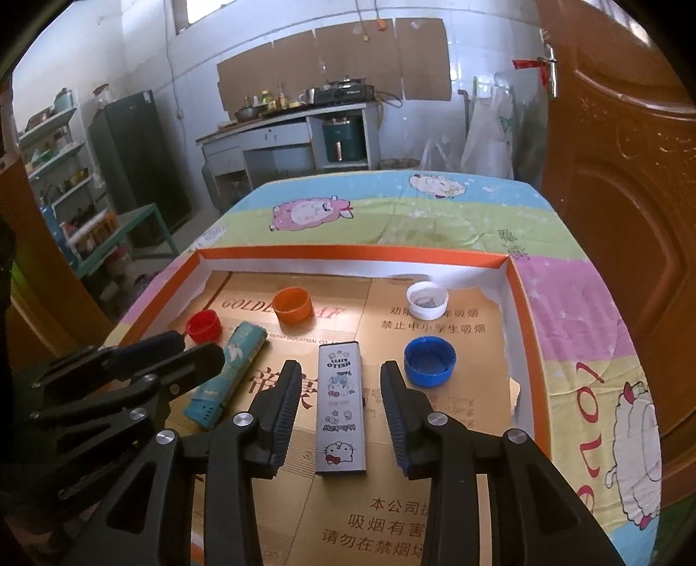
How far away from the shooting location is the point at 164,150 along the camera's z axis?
6.229 feet

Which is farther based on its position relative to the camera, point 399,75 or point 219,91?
point 219,91

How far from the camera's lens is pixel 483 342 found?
0.156 metres

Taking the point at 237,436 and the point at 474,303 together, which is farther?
the point at 474,303

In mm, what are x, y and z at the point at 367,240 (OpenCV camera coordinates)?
(26, -60, 276)

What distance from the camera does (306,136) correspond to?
4.431ft

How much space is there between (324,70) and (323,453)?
83.28 inches

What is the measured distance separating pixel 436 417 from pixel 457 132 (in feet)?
6.413

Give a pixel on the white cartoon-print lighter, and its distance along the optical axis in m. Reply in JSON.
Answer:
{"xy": [340, 407], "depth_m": 0.132}

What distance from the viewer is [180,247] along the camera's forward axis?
1871 mm

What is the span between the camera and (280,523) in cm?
9.9

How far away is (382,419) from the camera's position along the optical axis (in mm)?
135

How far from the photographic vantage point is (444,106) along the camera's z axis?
4.514ft

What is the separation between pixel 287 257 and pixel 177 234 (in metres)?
2.462

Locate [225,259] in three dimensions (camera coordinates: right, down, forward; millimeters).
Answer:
(-120, -40, 256)

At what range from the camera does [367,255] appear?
0.692 feet

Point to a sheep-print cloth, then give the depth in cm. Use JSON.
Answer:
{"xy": [391, 217], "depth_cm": 30.6}

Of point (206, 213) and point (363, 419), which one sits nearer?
point (363, 419)
